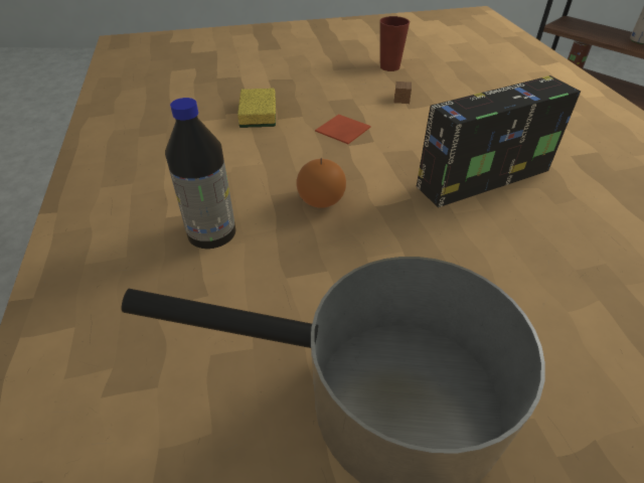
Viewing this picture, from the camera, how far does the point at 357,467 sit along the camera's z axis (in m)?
0.409

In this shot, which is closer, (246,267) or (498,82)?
(246,267)

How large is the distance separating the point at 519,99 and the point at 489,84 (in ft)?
1.305

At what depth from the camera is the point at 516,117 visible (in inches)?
26.11

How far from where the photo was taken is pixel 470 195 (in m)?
0.734

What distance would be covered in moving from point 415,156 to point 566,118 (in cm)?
23.9

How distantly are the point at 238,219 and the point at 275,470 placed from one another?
369 mm

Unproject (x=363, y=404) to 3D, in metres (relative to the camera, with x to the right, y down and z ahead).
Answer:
(0.043, 0.168, 0.481)

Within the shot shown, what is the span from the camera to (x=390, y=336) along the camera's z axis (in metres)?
0.541

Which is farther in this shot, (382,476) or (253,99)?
(253,99)

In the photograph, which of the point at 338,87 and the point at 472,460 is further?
the point at 338,87

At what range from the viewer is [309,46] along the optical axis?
1187 millimetres

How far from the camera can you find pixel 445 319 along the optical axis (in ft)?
1.716

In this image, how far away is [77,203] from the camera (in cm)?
72.5

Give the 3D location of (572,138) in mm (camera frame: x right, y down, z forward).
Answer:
(465, -192, 866)

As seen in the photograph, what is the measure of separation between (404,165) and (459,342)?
14.46 inches

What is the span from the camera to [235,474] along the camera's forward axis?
43.4 centimetres
